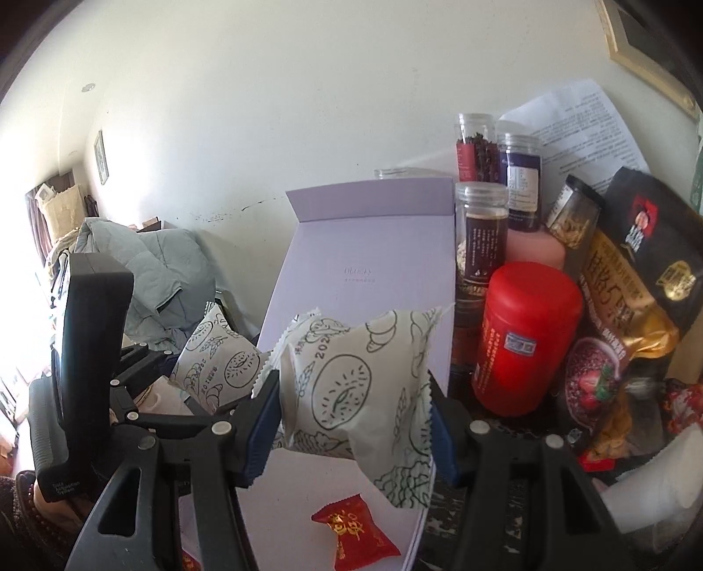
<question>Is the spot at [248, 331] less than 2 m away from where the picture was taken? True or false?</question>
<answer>True.</answer>
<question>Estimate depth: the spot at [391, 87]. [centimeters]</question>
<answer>Roughly 32.6 cm.</answer>
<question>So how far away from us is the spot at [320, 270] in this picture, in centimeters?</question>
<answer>Roughly 34.0 cm.</answer>
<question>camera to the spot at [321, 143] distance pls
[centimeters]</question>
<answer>Maybe 44.3 cm.</answer>
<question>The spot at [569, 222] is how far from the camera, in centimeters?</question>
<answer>Close to 23.1 cm.</answer>
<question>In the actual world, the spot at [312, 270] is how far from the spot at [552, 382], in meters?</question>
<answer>roughly 0.327 m</answer>
